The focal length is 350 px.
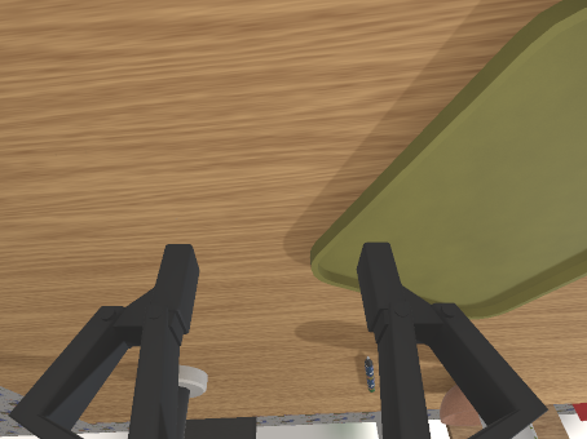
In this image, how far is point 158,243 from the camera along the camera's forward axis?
26.3cm

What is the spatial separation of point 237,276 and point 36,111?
18.6cm

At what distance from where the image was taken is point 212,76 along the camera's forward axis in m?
0.165

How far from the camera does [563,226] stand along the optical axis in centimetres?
26.3

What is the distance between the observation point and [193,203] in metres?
0.231

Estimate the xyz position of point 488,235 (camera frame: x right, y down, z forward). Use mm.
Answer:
(143, 11, 268)

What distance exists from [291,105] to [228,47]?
0.042 metres

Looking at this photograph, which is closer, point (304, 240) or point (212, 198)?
point (212, 198)

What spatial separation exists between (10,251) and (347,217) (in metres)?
0.256

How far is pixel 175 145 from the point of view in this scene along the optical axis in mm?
195

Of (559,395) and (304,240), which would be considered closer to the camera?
(304,240)

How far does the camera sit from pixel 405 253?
11.08 inches

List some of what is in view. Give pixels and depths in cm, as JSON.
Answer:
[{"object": "pen", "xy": [370, 375], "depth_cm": 48.8}, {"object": "tray", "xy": [538, 163], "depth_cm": 21.5}]

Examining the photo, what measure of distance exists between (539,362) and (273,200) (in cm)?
48.5

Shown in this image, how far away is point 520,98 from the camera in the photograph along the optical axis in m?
0.180

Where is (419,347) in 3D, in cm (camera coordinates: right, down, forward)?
(15.3, 15.8, 44.6)

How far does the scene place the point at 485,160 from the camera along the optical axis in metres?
0.211
